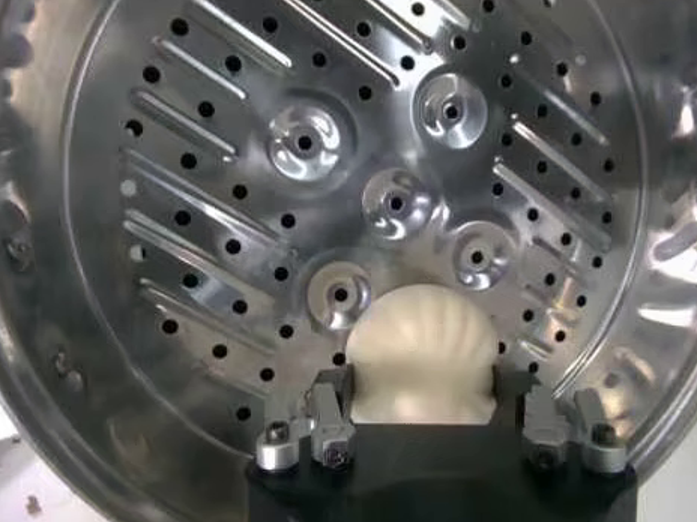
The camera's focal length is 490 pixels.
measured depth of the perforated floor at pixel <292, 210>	22.9 cm.
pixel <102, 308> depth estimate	21.2 cm.
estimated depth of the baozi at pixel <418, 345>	22.3 cm.
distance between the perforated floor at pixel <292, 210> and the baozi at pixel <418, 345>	8.4 cm.
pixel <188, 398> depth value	23.0 cm.
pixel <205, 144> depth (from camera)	21.9 cm.
